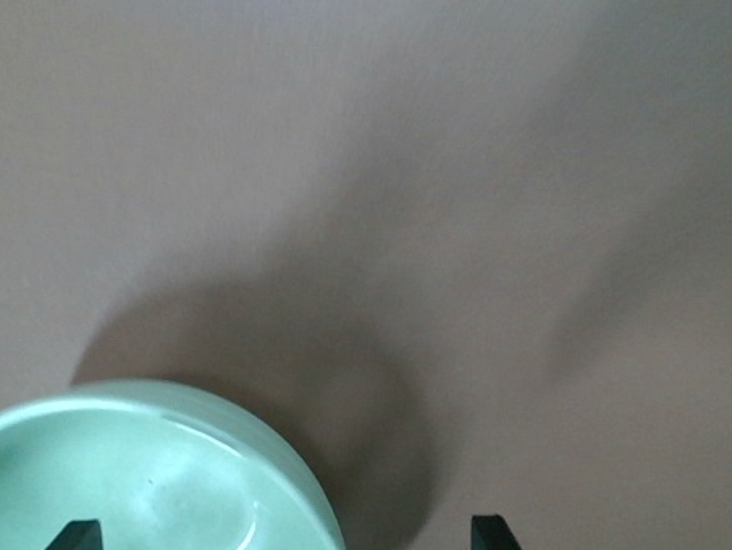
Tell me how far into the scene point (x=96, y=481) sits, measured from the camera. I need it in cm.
20.6 centimeters.
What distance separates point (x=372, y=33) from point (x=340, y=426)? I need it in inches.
5.0 inches.
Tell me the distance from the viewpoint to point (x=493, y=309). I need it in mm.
204 millimeters.
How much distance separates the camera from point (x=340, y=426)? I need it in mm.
215 millimeters.
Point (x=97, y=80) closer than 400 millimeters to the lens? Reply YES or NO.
YES.
